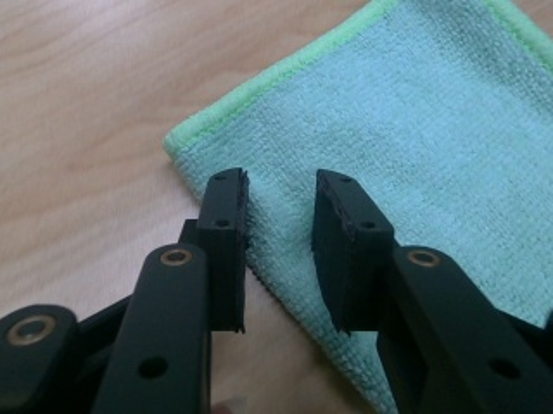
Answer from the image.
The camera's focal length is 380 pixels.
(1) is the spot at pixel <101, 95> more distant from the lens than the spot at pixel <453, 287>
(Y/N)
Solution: Y
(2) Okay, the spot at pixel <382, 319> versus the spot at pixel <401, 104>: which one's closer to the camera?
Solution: The spot at pixel <382, 319>
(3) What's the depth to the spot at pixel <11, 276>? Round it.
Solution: 10 cm
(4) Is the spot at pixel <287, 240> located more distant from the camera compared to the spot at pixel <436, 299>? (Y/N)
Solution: Y
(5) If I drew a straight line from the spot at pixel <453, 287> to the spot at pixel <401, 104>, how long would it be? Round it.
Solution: 8 cm
